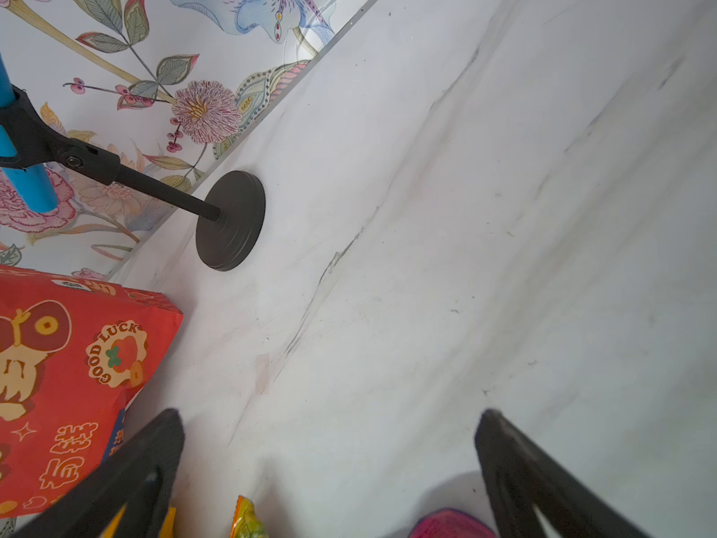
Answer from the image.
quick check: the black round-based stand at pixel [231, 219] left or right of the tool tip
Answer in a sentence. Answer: To reach the black round-based stand at pixel [231, 219], the hand has to go left.
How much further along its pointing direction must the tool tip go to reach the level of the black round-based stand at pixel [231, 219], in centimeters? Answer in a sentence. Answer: The gripper's remaining advance to be level with the black round-based stand at pixel [231, 219] is 25.8 cm.
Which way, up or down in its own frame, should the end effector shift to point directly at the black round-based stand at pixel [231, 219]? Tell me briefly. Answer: Shift down.
